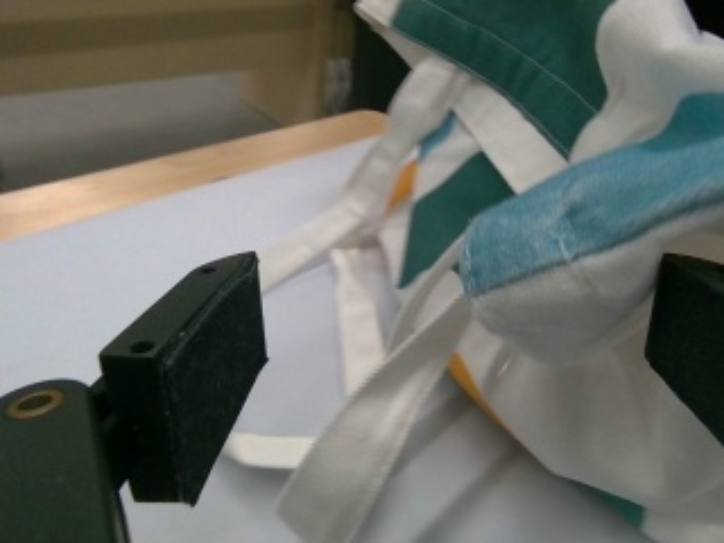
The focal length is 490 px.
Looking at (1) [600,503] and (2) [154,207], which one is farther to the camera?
(2) [154,207]

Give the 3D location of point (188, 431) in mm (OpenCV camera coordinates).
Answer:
(-26, 24, 76)

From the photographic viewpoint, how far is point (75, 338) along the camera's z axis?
27.9 centimetres

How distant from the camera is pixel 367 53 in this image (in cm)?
146.1

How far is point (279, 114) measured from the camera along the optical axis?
7.068 ft

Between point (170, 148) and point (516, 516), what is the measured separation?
193.9 centimetres

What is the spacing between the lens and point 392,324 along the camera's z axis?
30.0 centimetres

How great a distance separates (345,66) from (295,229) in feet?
5.259

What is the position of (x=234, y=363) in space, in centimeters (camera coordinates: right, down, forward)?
(-2.3, 1.7, 9.1)

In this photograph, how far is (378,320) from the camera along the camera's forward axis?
302mm

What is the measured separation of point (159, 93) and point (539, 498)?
2.436 metres

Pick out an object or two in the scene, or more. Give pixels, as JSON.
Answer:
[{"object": "folded teal-and-white hem", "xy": [627, 204]}]

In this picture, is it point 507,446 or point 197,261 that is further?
point 197,261

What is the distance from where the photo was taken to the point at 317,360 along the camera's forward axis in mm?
279

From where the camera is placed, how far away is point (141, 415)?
0.072m

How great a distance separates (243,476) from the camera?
0.739 feet

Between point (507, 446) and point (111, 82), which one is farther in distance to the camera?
point (111, 82)

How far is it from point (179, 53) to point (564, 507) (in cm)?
161.8
